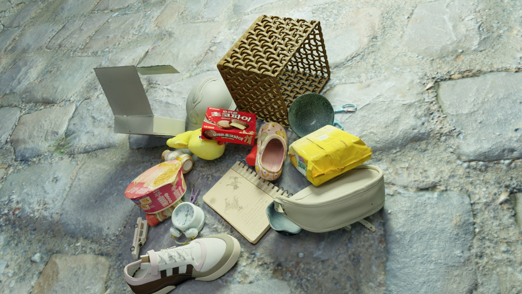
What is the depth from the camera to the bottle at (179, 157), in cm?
117.0
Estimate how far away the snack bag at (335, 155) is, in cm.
95.2
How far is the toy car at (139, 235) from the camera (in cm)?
104.6
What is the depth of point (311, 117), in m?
1.07
